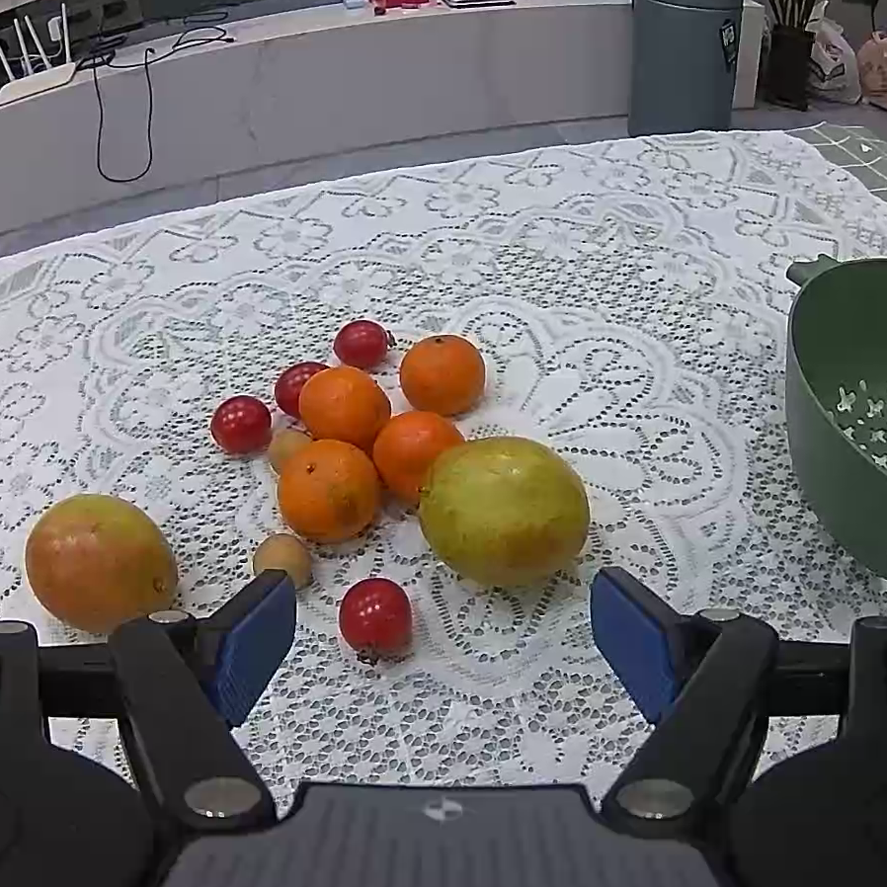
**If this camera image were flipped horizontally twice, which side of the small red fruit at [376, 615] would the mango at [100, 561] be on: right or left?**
Left

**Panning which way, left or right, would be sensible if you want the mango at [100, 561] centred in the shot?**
Left

